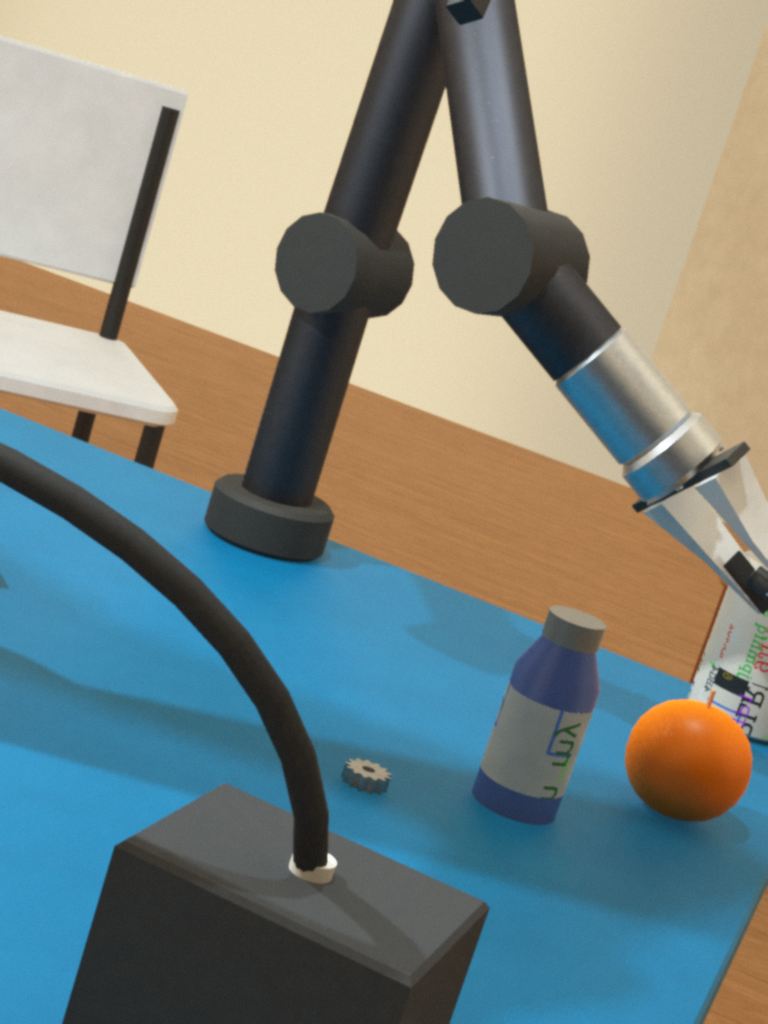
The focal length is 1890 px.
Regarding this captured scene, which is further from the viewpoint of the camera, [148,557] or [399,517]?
[399,517]

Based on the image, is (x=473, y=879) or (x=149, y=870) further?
(x=473, y=879)

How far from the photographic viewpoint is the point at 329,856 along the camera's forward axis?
0.580 m

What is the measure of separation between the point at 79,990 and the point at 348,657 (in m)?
0.567

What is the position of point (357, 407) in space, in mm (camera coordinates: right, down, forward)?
(-78, -306, 5549)

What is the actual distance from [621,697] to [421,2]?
0.463 metres

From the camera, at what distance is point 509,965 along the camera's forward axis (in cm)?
79.6

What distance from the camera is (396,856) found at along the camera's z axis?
0.869 metres

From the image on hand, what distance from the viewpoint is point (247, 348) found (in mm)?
5944

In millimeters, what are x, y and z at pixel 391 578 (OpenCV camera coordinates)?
(5, 47, 1328)

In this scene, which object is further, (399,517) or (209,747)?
(399,517)

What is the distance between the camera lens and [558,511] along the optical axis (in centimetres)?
499.6

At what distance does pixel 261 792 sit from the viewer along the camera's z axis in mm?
893

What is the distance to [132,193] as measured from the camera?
283.9 cm

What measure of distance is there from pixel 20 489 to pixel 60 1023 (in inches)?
8.06

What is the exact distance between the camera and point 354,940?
0.542 m

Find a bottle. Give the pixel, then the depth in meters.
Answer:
(542, 720), 0.944 meters

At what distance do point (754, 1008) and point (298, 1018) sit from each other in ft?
6.523
